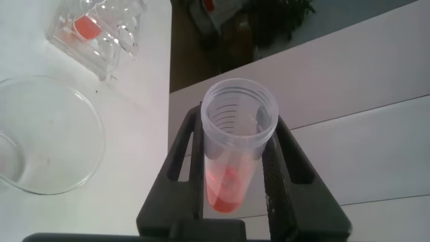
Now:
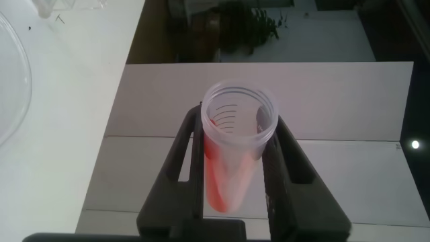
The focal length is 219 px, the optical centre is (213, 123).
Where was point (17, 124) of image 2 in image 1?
[105, 160]
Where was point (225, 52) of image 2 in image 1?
[263, 48]
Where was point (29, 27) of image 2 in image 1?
[96, 91]
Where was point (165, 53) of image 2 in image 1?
[207, 69]
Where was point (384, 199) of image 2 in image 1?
out of view
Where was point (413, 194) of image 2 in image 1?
out of view
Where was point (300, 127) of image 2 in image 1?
[363, 97]
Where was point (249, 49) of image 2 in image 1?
[287, 35]
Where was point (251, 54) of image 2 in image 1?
[290, 39]
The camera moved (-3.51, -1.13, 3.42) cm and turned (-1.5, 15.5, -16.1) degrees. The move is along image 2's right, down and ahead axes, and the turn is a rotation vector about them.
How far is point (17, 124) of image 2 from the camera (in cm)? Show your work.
In image 1: (105, 160)
Lens distortion: small
Without the rotation = (105, 160) rotated by (1.5, -15.5, 16.1) degrees = (12, 114)
Disparity in y = 114 - 124 = -10 px
Pixels from centre = 114 - 123 = -9 px
Depth = (focal length * move down - pixels from centre * move ahead) / disparity = (219 * (-1.13) - (-9) * 3.42) / (-10) = (-247.47 - (-30.78)) / (-10) = -216.69 / (-10) = 21.7 cm
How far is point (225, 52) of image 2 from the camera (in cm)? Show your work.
In image 1: (263, 48)
Lens distortion: small
Without the rotation = (263, 48) rotated by (1.5, -15.5, 16.1) degrees = (223, 53)
Disparity in x = 223 - 225 = -2 px, too small to triangulate
Depth by eye ≈ 391.9 cm
